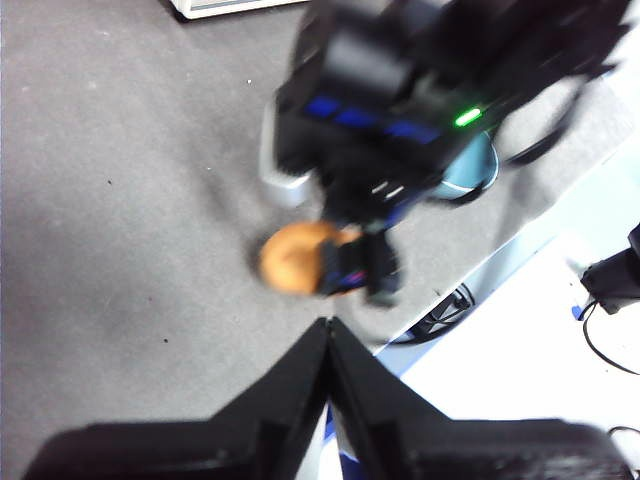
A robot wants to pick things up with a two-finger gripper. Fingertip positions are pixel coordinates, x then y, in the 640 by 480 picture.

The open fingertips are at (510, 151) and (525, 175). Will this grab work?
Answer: Yes

